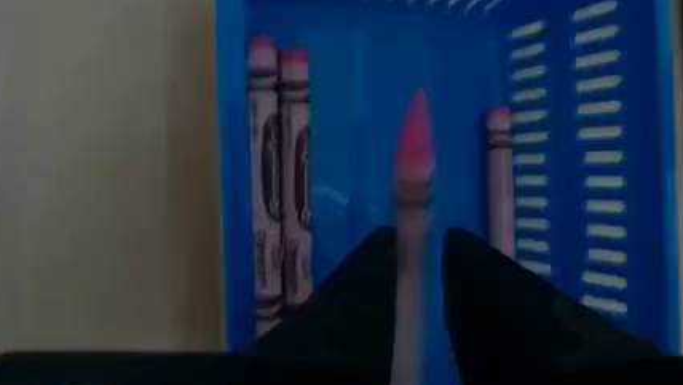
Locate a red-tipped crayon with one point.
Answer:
(412, 158)

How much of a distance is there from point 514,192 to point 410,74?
5.4 centimetres

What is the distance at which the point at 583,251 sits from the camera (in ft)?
0.493

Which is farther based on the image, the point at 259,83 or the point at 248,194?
the point at 259,83

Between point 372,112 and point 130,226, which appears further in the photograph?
point 372,112

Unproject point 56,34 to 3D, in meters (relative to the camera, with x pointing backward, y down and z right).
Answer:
(-0.129, -0.039, -0.070)

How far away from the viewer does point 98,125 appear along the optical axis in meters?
0.133

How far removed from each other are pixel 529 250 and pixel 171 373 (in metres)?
0.152

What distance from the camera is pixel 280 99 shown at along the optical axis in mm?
139

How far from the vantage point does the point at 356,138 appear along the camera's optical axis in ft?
0.513

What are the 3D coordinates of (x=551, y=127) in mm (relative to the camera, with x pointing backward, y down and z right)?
(-158, -21, 66)

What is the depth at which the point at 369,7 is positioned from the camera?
15.2 centimetres

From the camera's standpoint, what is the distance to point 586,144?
147mm

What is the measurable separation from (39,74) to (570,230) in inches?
5.95

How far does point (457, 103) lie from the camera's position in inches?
6.63

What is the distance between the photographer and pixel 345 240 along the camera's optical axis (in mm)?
156

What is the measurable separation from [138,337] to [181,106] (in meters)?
0.061

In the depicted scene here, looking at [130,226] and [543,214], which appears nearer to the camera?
[130,226]
